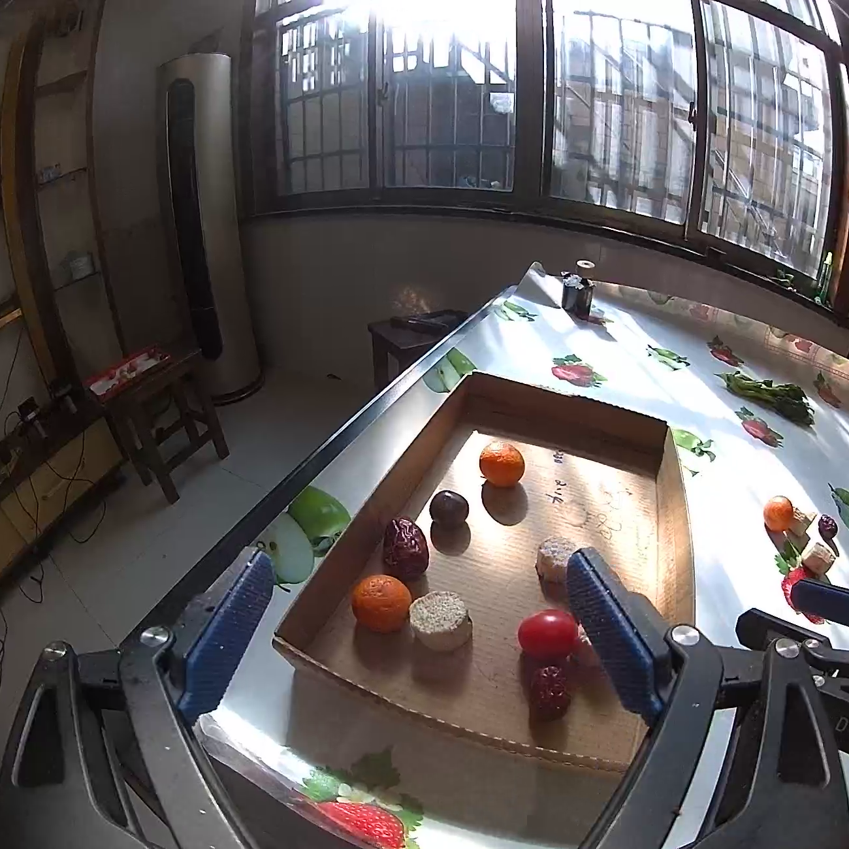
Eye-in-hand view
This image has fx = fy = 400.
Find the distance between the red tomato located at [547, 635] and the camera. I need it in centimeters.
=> The camera is 18.3 cm from the red tomato located at [547, 635].
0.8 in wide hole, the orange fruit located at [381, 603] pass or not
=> No.
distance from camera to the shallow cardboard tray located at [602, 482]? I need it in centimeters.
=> 31.1 cm, roughly.
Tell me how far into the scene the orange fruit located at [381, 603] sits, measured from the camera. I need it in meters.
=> 0.202 m, roughly.
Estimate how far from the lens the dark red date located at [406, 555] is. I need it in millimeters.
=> It's about 230 mm away.
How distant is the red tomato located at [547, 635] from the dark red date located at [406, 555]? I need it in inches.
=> Looks like 3.7 in.
